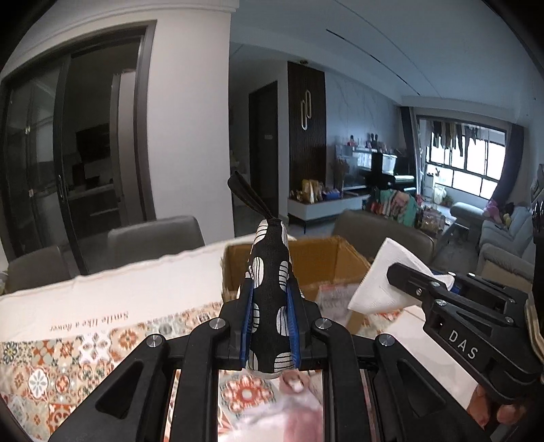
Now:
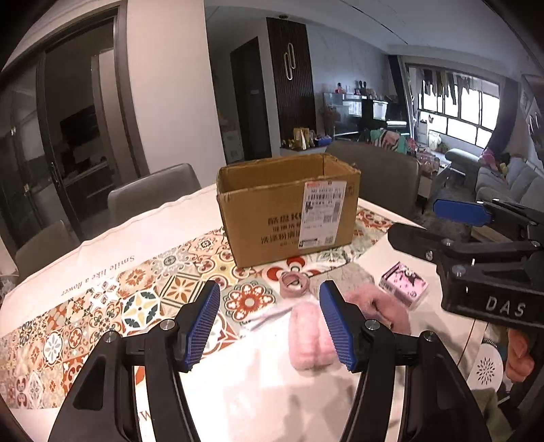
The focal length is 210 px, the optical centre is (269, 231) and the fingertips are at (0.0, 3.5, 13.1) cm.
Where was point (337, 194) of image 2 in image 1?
[350, 296]
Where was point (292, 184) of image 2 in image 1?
[307, 287]
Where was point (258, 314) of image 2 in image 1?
[255, 411]
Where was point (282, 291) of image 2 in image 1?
[281, 386]
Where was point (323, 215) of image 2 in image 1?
[333, 315]
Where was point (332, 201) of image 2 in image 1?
[344, 303]
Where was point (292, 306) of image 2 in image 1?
[291, 405]
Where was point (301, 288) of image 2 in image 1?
[301, 385]
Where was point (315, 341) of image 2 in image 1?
out of view
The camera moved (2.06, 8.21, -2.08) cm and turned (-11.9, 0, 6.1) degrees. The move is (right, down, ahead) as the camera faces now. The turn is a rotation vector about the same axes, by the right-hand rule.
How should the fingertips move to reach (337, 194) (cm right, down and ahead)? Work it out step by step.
Match in image 1: (350, 296)
Lens distortion: too large to triangulate
Estimated depth ≈ 32.2 cm
Right of the camera ≈ 10.9 cm
Down from the camera ≈ -5.9 cm
Offset = (right, down, depth) - fingertips = (10.9, -5.9, 32.2) - (0.0, 3.5, 13.1) = (10.9, -9.4, 19.1) cm
Would closing now pinch that exact spot? no
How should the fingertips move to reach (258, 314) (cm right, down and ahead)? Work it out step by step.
Match in image 1: (255, 411)
Lens distortion: too large to triangulate
Estimated depth ≈ 27.0 cm
Right of the camera ≈ -1.6 cm
Down from the camera ≈ 11.4 cm
Offset = (right, down, depth) - fingertips = (-1.6, 11.4, 27.0) - (0.0, 3.5, 13.1) = (-1.6, 7.9, 13.9) cm
Would closing now pinch that exact spot? no
